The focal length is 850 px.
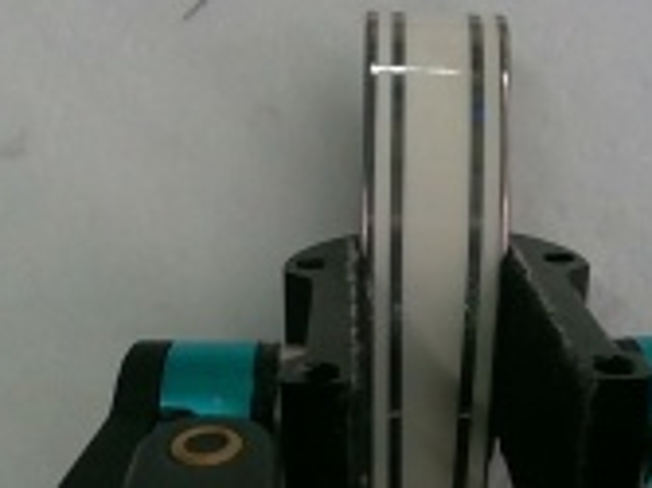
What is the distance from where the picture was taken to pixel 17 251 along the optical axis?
4.57 inches

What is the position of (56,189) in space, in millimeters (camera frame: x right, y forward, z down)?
(-37, 118, -7)

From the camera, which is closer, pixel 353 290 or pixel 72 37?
pixel 353 290

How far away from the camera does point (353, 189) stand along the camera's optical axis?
117 mm

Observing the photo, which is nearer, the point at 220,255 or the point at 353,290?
the point at 353,290

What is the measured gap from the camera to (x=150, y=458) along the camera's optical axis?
0.216 feet

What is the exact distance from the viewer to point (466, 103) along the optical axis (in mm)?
90

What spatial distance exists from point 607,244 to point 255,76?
0.054m

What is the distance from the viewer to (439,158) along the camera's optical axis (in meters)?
0.090

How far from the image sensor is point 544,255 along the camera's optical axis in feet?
0.296

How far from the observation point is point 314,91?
0.120 metres

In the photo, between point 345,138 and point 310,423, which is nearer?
point 310,423

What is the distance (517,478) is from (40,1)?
93mm

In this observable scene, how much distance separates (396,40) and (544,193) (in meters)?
0.037

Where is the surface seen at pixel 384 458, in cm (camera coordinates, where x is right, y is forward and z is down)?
(0.6, 8.7, 2.2)

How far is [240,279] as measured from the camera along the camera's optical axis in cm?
11.4

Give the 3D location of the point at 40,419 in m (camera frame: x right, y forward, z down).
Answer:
(-0.037, 0.111, 0.023)

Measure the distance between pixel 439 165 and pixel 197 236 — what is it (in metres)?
0.040

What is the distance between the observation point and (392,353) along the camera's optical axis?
0.291 ft

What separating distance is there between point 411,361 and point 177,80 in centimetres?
5.7
